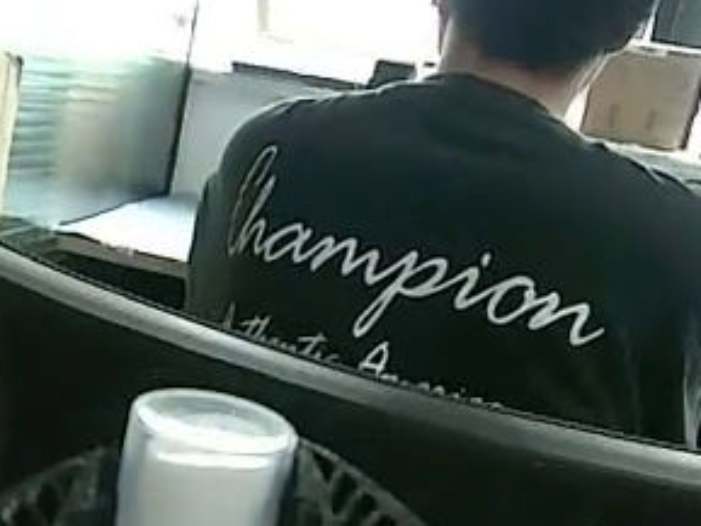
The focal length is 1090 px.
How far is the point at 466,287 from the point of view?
0.746m

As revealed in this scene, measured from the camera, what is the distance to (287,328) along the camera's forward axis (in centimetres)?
77.9

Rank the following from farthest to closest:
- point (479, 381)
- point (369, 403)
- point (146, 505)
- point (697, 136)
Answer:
point (697, 136), point (479, 381), point (369, 403), point (146, 505)

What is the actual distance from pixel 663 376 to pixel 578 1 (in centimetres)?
27.0

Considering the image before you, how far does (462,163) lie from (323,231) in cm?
10.6

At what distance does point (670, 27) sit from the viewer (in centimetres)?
194.3

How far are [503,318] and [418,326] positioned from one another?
5.6 cm

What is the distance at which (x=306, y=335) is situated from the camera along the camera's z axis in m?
0.773

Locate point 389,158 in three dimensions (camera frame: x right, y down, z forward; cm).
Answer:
(2.7, -7.3, 78.0)

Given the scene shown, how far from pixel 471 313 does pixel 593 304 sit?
3.14 inches

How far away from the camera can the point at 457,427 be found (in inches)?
18.39

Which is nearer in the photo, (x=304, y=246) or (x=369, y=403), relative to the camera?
(x=369, y=403)

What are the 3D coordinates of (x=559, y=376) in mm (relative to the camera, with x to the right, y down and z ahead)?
(138, 76, 745)

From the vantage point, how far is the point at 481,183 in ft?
2.504

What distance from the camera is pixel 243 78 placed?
2.157 m

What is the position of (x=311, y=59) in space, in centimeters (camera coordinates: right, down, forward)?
(-7.7, -39.8, 215.3)

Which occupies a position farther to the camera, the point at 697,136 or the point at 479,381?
the point at 697,136

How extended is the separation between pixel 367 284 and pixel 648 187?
0.670ft

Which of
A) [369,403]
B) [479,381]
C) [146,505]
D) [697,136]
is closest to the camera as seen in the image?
[146,505]

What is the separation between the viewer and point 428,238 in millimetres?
758

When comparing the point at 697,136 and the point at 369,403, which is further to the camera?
the point at 697,136

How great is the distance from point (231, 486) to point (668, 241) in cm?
68.0

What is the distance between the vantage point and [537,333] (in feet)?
2.429
